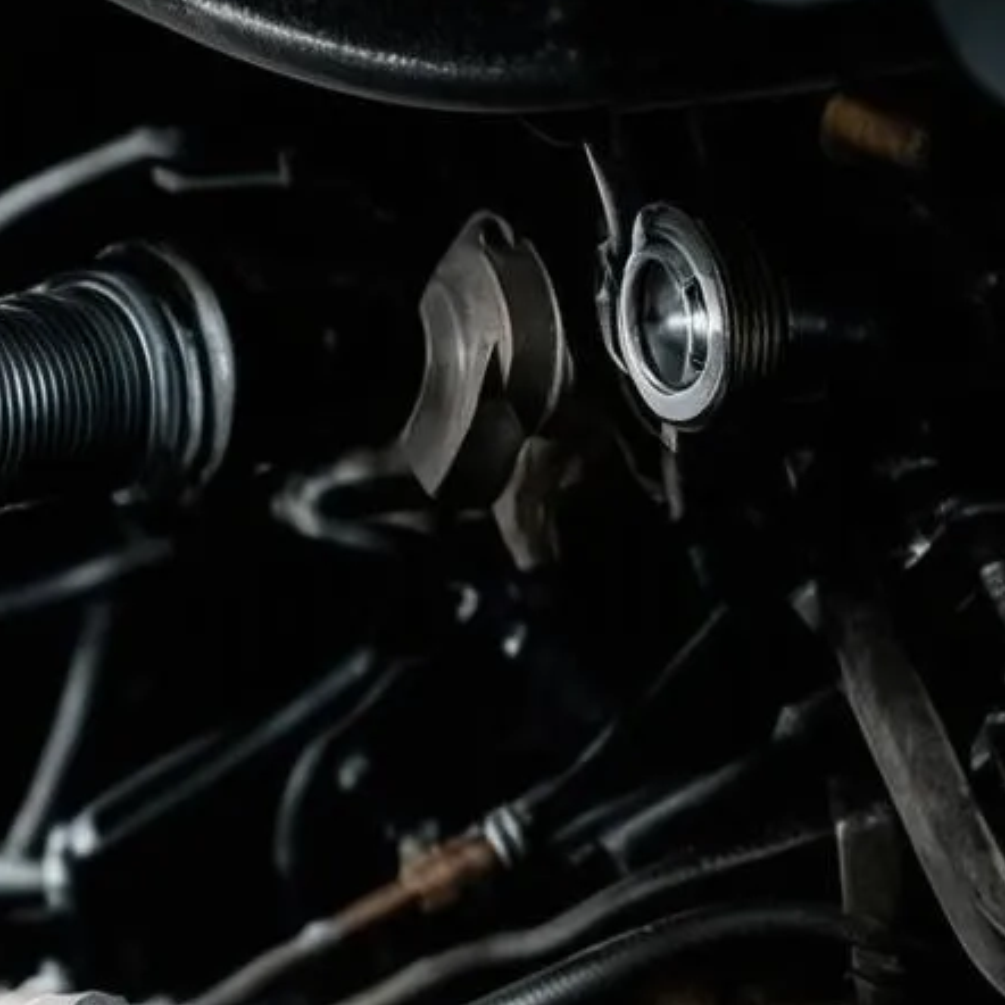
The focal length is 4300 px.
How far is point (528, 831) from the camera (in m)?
1.495
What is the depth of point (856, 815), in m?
1.342
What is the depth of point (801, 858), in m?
1.393
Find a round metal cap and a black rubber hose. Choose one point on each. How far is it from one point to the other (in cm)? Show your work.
Round metal cap: pixel (676, 319), depth ≈ 125.0 cm
Black rubber hose: pixel (549, 1003), depth ≈ 136.2 cm
Difference in the image plane ≈ 20.0 cm
Depth difference = 136.2 − 125.0 = 11.2 cm
Total distance = √(difference in the image plane² + depth difference²) = √(20.0² + 11.2²) = 22.9 cm
